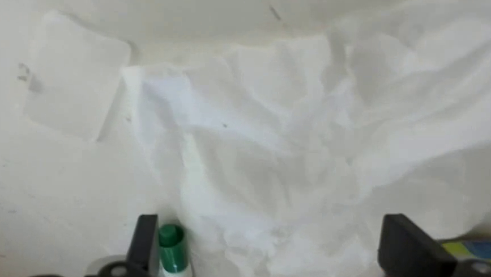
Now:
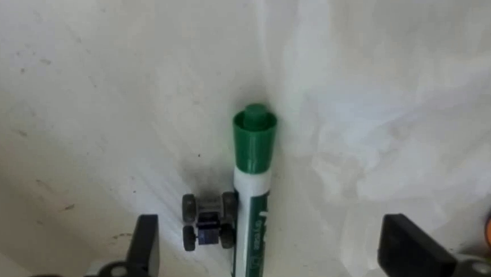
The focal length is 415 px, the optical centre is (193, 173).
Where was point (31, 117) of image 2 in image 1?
[7, 245]
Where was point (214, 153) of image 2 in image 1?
hidden
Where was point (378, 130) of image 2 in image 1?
[266, 232]
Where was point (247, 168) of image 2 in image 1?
[170, 269]
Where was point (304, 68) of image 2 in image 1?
[198, 200]
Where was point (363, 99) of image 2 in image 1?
[246, 216]
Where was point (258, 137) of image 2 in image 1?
[172, 249]
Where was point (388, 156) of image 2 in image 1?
[281, 247]
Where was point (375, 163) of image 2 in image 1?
[273, 253]
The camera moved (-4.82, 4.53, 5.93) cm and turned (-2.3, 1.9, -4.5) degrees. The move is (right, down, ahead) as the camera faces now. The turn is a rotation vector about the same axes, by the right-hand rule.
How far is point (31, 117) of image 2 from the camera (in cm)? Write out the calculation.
In image 1: (7, 245)
Lens distortion: small
Without the rotation = (7, 245) rotated by (2.3, -1.9, 4.5) degrees = (-13, 213)
Parallax in y = 213 - 117 = 96 px
Pixels from centre = 213 - 173 = 40 px
Depth = (focal length · move down - pixels from centre · move ahead) / parallax = (415 · 4.53 - 40 · 5.93) / 96 = (1879.95 - 237.2) / 96 = 1642.75 / 96 = 17.1 cm
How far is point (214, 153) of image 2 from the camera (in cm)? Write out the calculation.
In image 1: hidden, so can't triangulate
Estimated depth ≈ 18.7 cm
